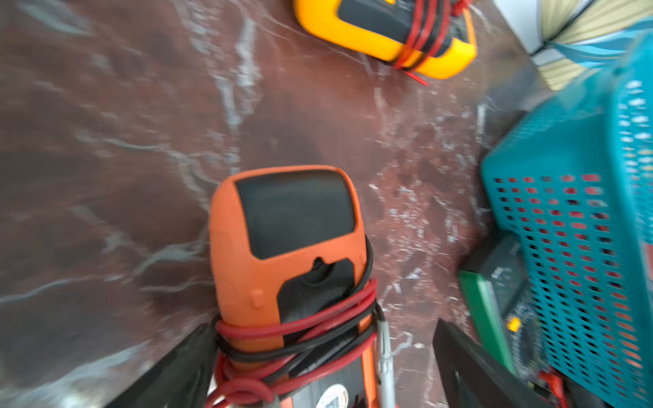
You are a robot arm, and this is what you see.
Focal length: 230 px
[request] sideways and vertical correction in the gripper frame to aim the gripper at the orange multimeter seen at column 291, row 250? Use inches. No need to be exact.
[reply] left: 1 inch, up: 1 inch
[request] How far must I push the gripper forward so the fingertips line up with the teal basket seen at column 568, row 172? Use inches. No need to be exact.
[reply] 4 inches
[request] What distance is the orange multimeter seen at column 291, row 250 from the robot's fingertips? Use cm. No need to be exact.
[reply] 4 centimetres
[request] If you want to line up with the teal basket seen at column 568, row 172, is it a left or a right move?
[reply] right
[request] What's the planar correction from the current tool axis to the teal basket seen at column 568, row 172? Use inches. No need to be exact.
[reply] right: 8 inches; up: 1 inch
